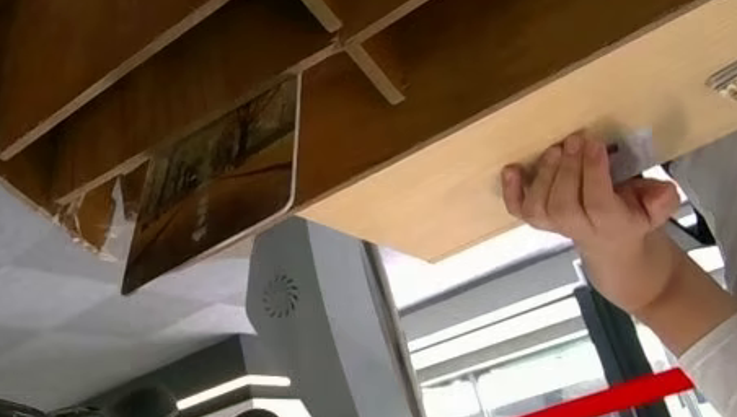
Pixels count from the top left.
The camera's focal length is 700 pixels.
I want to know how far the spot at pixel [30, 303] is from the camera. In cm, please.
242.0
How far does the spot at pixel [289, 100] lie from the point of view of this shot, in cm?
17.4
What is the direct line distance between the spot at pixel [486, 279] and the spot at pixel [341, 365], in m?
2.612
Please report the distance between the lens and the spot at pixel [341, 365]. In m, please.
1.370
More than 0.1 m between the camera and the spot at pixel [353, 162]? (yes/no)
yes
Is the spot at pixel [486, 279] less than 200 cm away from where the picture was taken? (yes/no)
no
